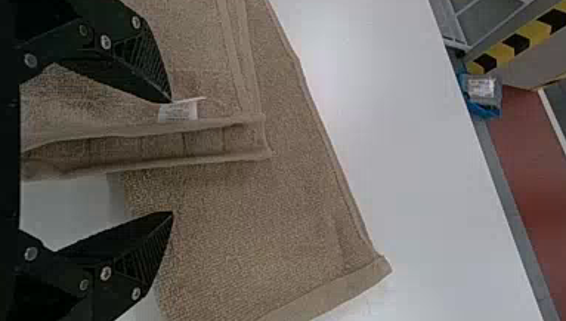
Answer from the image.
- What's the extra depth of point <448, 28> beyond point <337, 317>? Use centimetres. Format: JSON
- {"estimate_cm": 173.7}
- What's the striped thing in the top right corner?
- Yellow and black hazard marking
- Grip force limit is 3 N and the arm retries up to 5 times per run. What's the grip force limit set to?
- 3 N
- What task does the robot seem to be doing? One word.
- Folding
- Say the depth of the towel seen at <244, 224>. Use centimetres. Format: JSON
- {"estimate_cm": 23.4}
- Where along the depth axis is point <14, 240>, counting from the camera? Use centimetres. Format: JSON
- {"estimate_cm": 9.4}
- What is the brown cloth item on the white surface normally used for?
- It's used for drying things off.
